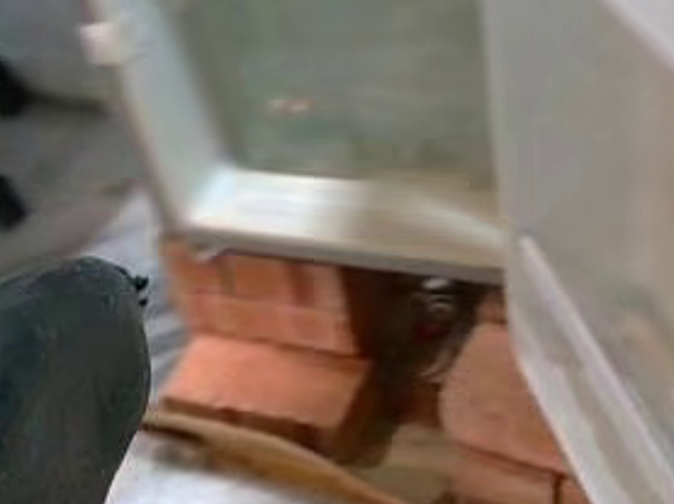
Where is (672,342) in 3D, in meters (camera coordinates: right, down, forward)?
(0.197, 0.053, 0.576)

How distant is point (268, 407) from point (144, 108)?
316mm

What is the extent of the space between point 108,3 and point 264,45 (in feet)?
0.457

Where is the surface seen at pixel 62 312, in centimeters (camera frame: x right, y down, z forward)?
(-2.3, 0.5, 8.4)

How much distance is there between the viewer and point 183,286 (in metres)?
1.043

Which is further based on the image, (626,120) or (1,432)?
(626,120)

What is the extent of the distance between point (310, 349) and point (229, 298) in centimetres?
9.8

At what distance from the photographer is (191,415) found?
1029 millimetres

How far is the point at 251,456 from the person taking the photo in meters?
0.995

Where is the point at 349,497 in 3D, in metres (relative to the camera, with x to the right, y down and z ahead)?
(0.012, 0.235, 0.953)

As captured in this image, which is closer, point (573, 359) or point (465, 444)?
point (573, 359)

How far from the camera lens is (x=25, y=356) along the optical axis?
7.6cm

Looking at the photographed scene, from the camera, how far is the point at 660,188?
541 millimetres

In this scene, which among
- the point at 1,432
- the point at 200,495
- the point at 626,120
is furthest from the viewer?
the point at 200,495

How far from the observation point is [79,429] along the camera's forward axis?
8.5 centimetres

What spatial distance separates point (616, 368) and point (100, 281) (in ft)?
1.748

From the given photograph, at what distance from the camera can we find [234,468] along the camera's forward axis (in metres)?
1.021

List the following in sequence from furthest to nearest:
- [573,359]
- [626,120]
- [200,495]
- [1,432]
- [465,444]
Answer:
[200,495] > [465,444] > [573,359] > [626,120] > [1,432]

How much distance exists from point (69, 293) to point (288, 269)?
34.51 inches

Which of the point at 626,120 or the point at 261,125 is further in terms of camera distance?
the point at 261,125

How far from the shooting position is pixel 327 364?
1.018m

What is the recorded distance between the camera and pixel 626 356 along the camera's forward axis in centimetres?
59.5

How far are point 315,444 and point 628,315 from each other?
45.3 cm
